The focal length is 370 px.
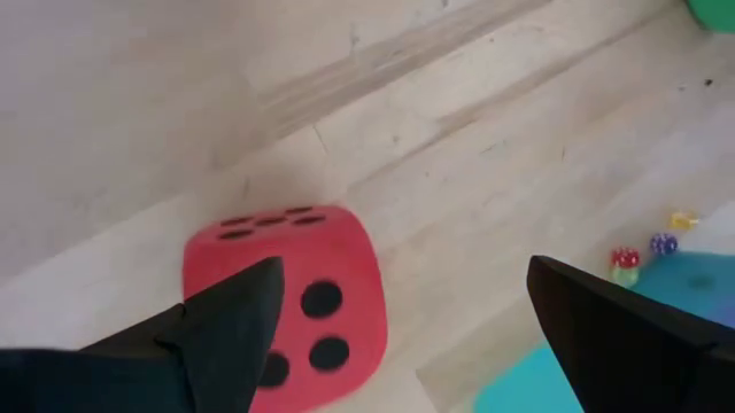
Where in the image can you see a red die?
[287,301]

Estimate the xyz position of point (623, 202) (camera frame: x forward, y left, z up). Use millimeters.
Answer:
(307, -209, 6)

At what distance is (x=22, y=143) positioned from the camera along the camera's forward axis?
17.9 cm

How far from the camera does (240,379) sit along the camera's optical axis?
8.0 cm

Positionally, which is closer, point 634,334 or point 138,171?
point 634,334

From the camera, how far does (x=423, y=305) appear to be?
0.264 meters

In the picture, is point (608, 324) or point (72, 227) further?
point (72, 227)

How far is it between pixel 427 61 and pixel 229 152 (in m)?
0.133

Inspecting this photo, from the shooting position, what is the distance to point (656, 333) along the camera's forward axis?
64 millimetres

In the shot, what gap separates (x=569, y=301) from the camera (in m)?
0.087

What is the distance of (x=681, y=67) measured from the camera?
30.3 cm

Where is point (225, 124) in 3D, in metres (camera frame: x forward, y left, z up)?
(0.205, 0.079, 0.047)

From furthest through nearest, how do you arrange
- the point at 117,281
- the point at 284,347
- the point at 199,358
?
the point at 117,281 > the point at 284,347 > the point at 199,358

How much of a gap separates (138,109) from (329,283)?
13.6 centimetres

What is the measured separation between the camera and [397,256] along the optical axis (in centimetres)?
25.1

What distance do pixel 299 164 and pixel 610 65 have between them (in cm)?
24.5

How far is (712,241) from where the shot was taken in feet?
1.153

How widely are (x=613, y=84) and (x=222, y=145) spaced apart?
0.937ft
